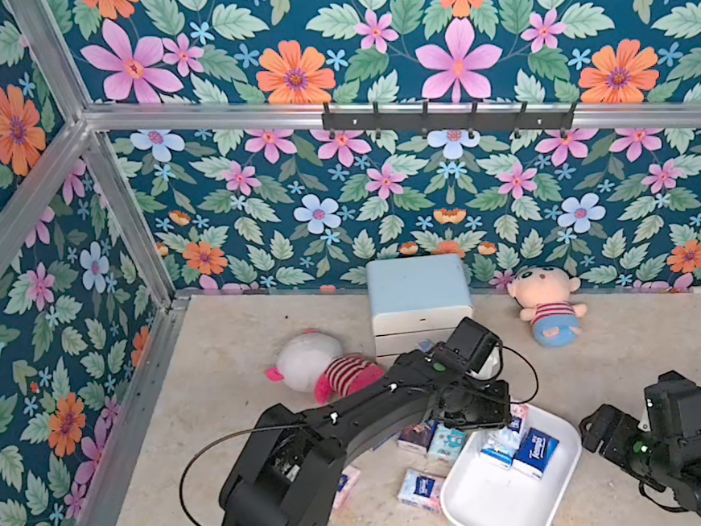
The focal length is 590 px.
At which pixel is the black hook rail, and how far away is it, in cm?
(376, 122), 93.9 cm
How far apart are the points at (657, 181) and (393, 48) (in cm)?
52.7
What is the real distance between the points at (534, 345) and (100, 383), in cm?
80.0
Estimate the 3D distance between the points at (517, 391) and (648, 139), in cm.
48.8
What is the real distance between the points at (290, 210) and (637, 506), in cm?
79.9
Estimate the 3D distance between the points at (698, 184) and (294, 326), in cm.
80.7
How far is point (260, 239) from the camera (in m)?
1.162
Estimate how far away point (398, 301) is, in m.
1.000
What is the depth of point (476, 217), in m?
1.131
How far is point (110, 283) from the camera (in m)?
1.082
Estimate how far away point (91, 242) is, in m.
1.022
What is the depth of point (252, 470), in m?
0.558
